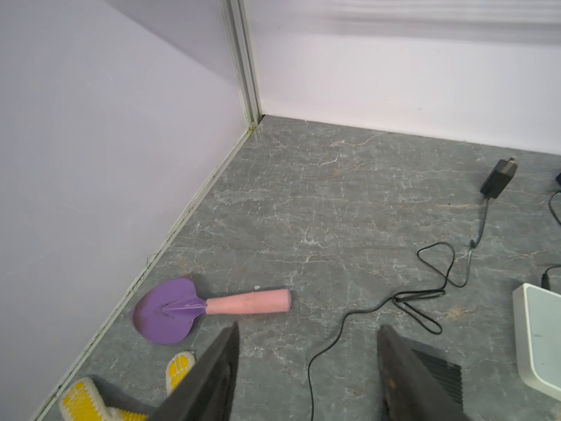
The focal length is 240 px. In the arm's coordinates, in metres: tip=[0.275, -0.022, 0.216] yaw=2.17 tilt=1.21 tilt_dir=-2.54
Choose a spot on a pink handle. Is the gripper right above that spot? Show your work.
Pink handle: at (263, 301)
Spot straight below the gripper: (303, 403)
Gap right in the picture ≈ -0.046 m
Gap up in the picture ≈ 0.091 m
Picture right, in the arm's axes = (cos(yaw), sin(yaw)) = (cos(2.17), sin(2.17)) = (-0.564, 0.826)
Picture up, in the arm's axes = (-sin(yaw), cos(yaw)) = (-0.826, -0.564)
Move = gap right × picture right + gap up × picture up = -0.046 × (-0.564, 0.826) + 0.091 × (-0.826, -0.564) = (-0.049, -0.089) m
New position = tip + move = (0.275, -0.022) + (-0.049, -0.089) = (0.226, -0.111) m
Length of the move = √((-0.049)² + (-0.089)²) = 0.102 m
Lined up (within 0.02 m)? 0.102 ≥ 0.02, so no
